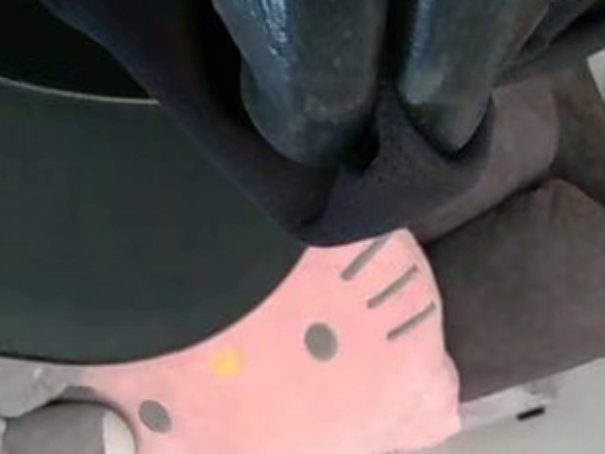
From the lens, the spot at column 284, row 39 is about 3 inches away.
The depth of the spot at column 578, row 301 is 33 inches.
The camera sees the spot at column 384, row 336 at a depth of 30 inches.
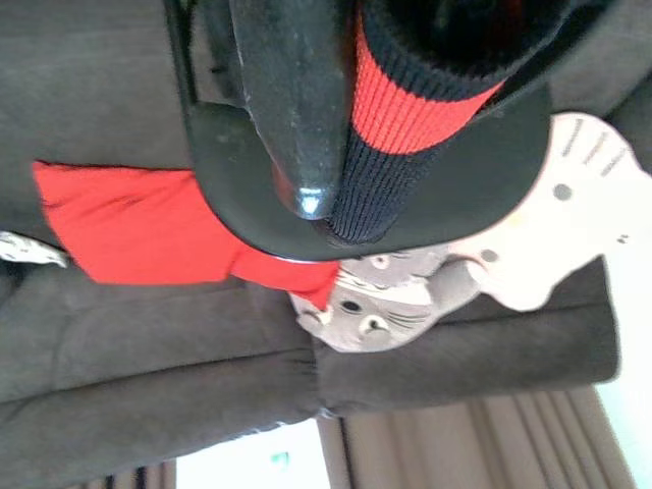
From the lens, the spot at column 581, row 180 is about 30 inches away.
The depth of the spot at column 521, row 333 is 41 inches.
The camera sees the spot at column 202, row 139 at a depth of 17 inches.
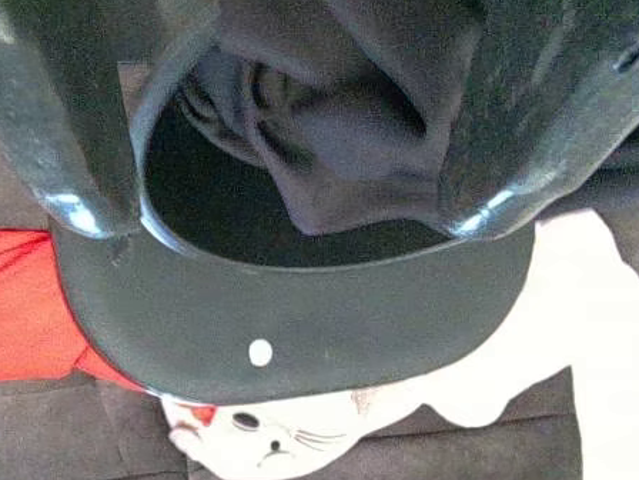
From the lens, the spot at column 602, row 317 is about 37 inches away.
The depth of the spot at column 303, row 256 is 17 inches.
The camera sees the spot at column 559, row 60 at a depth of 3 inches.
